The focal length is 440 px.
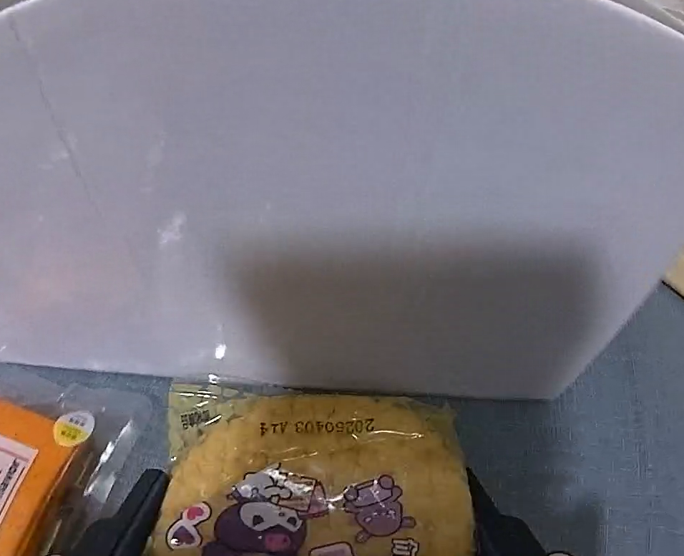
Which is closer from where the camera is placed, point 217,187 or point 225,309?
point 217,187

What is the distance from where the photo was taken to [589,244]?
0.08 metres

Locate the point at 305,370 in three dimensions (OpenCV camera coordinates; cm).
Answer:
(-1.0, 2.6, 12.2)

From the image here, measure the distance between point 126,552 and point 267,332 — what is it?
62 millimetres

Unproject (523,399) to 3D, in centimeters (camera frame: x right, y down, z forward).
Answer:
(6.1, 3.8, 13.3)

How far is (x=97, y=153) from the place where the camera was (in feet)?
0.21

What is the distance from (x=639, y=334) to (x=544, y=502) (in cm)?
9.0

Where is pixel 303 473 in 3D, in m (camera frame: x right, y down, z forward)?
(-0.008, 0.044, 0.092)

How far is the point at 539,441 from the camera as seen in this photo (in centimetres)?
12.6

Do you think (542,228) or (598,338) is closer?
(542,228)

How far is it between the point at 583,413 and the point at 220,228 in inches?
5.15

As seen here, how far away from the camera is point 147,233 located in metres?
0.08

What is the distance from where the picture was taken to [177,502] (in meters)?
0.09

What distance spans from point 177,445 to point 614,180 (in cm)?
12.4

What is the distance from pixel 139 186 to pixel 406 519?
3.32 inches

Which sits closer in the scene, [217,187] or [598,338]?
[217,187]

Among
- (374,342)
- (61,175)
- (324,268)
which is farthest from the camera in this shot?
(374,342)

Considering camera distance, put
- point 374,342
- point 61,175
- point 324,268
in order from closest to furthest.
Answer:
point 61,175 → point 324,268 → point 374,342

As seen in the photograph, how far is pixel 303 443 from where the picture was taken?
0.329 ft

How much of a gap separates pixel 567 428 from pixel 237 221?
12.3 cm

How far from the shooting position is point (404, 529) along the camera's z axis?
80 mm

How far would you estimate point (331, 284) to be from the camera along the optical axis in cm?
9.3

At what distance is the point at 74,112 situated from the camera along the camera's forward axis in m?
0.06
